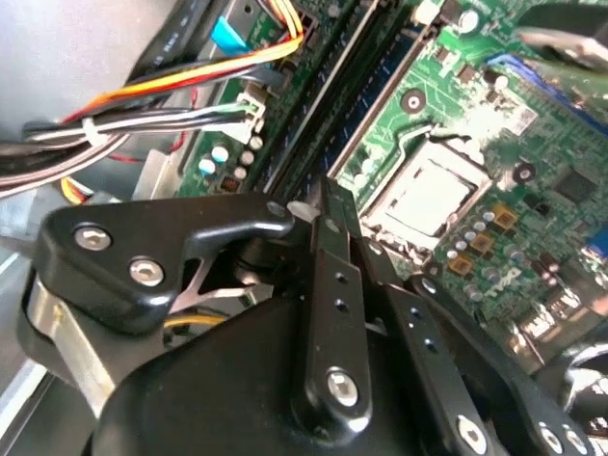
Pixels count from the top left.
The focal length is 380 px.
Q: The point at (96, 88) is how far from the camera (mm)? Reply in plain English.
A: It's roughly 190 mm from the lens.
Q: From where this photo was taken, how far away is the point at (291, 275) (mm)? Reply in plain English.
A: It's about 108 mm away.
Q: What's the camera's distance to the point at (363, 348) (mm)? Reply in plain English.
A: Depth: 76 mm.
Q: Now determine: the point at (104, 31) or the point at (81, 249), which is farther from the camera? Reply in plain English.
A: Probably the point at (104, 31).
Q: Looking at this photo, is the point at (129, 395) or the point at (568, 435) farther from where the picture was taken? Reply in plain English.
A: The point at (568, 435) is further.
